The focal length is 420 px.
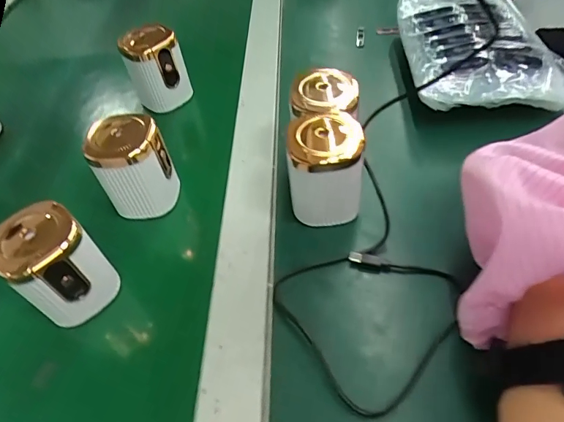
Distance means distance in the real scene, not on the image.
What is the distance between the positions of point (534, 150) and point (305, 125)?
155 mm

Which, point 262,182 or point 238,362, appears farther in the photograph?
point 262,182

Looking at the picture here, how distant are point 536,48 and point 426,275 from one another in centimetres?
28.0

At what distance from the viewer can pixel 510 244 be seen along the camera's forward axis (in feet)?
0.678

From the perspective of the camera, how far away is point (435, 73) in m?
0.403

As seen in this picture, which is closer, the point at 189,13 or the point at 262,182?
the point at 262,182

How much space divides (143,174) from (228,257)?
0.096 m

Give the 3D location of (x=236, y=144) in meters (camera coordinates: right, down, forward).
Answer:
(-0.043, -0.063, 0.399)

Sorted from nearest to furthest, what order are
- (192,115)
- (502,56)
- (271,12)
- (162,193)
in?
(162,193) < (502,56) < (192,115) < (271,12)

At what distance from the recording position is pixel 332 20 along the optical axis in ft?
1.998

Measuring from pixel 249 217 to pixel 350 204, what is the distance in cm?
9.1

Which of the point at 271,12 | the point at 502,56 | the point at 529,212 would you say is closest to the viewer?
the point at 529,212

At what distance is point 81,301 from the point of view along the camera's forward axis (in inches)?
11.51

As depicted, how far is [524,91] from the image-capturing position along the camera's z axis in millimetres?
377

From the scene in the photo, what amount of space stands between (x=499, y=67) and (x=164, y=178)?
322 millimetres

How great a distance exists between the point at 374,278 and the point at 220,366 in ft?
0.409

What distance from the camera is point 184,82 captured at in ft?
1.471

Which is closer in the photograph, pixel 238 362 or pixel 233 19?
pixel 238 362

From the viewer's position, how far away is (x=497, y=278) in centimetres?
21.4

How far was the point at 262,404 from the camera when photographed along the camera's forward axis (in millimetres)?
256

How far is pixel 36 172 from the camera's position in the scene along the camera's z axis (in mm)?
479

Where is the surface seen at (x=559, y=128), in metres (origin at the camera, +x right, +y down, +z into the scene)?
(0.225, -0.067, 0.342)

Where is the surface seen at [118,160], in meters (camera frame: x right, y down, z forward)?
(-0.123, -0.038, 0.318)
